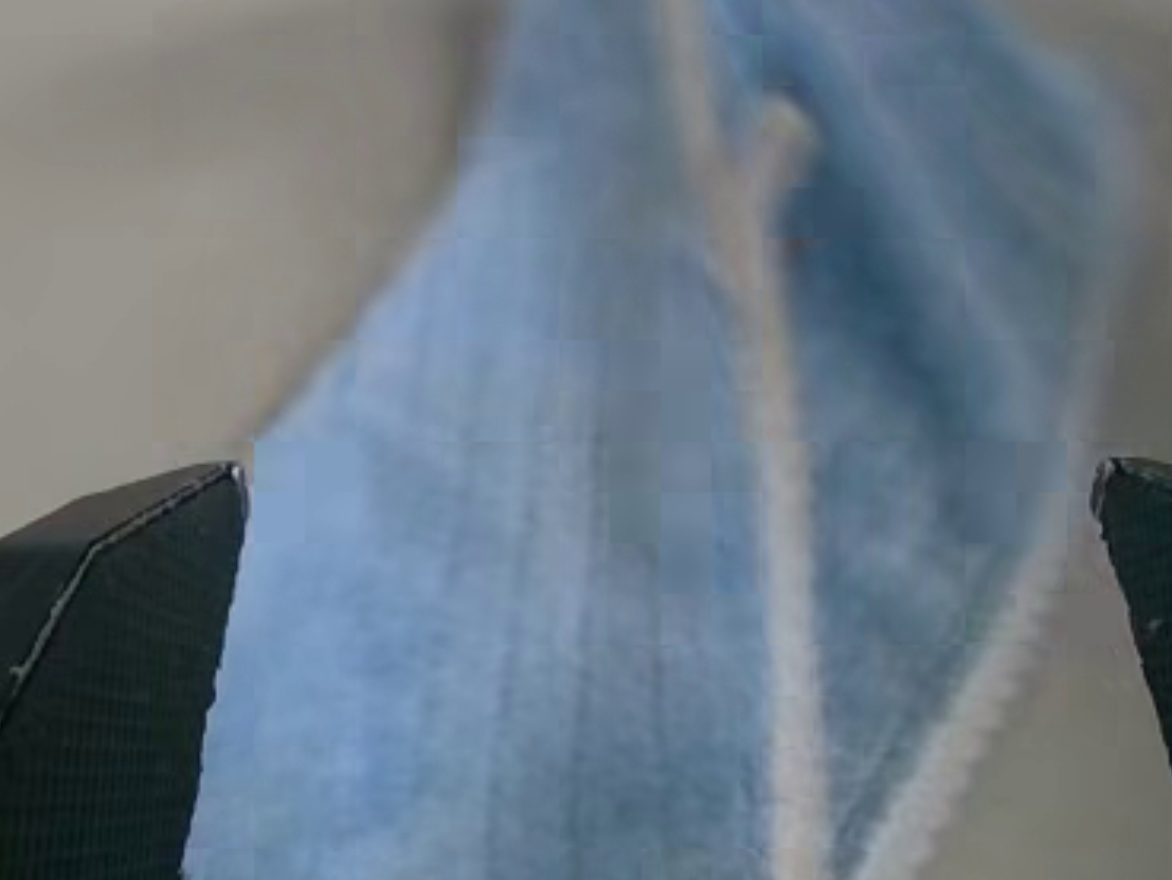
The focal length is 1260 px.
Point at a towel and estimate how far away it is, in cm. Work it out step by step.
Location: (662, 509)
Endpoints: (319, 372), (1026, 641)
Apparent size = √((1026 - 319)² + (641 - 372)²) = 756 px
Real size ≈ 12.9 cm
Depth = focal length × real size / apparent size = 1260 × 12.9 / 756 = 21.5 cm
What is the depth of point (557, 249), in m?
0.252
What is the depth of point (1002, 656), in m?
0.191
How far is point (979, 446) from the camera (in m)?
0.221
